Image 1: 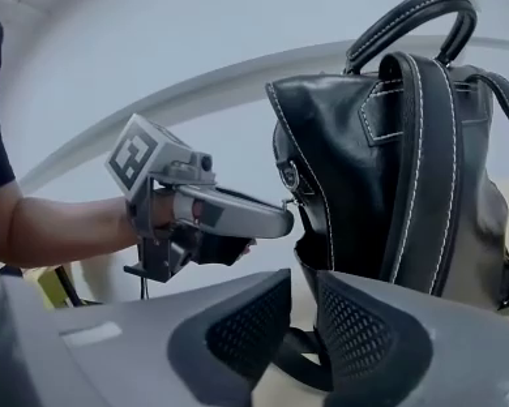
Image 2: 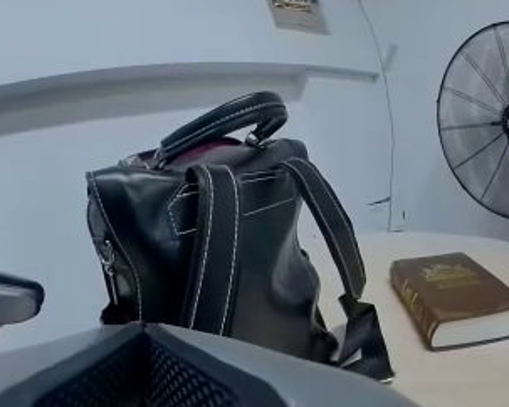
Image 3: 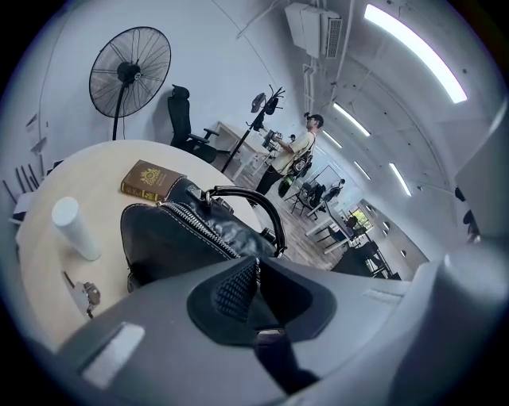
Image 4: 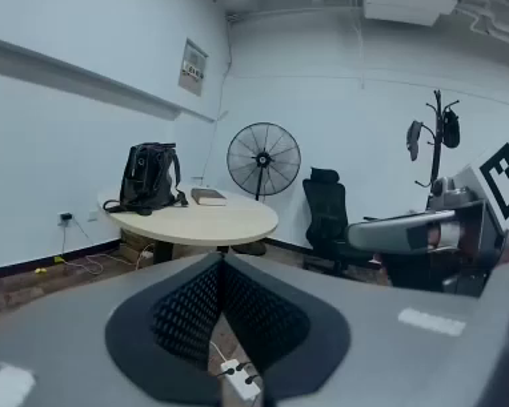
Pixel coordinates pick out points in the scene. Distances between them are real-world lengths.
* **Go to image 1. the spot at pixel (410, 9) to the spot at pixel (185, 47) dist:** 1.14 metres
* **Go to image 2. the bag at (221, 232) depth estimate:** 0.15 metres
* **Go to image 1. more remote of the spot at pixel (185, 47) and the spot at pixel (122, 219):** the spot at pixel (185, 47)
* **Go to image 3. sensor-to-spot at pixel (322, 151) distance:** 4.62 metres
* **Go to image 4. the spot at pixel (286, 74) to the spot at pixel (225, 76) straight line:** 0.83 metres
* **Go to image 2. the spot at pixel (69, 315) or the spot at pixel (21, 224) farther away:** the spot at pixel (69, 315)
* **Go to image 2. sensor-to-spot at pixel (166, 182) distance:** 0.16 metres
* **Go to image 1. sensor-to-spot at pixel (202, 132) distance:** 1.05 metres
